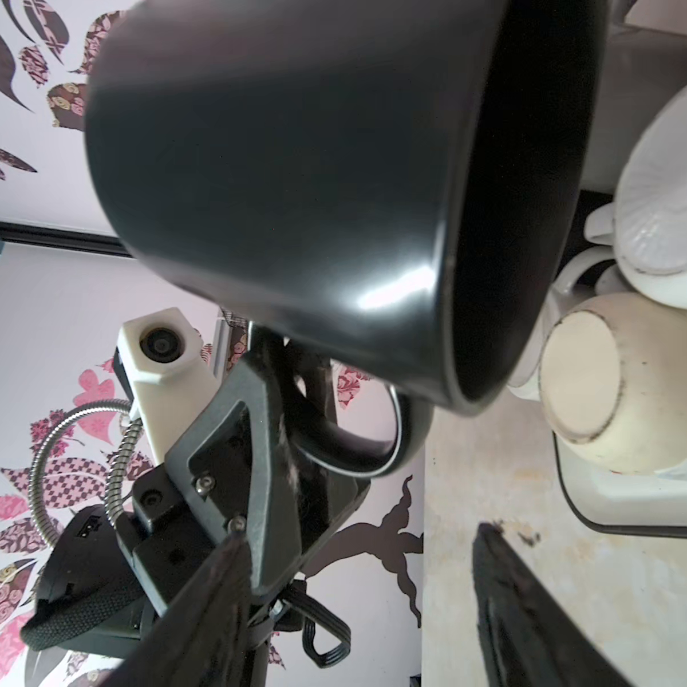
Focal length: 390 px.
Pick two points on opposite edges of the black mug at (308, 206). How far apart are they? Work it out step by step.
Real size ~ 12.3 cm
Opposite edges: (103, 206), (573, 206)
Size in the image = 573 - 103 = 470 px
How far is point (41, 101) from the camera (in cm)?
54.2
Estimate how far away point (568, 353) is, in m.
0.213
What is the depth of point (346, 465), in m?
0.117
